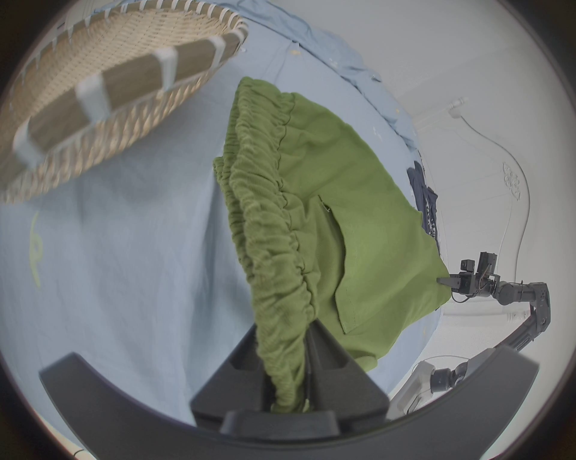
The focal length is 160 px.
### Distance from the surface at (x=180, y=146) to the surface at (x=177, y=189) in mm?
36

### Tell me the distance from the viewpoint to the surface at (x=211, y=166). Report lengths in mm.
108

### Estimate how far from the lens the surface at (x=177, y=189) is. Report lengths in mm.
93

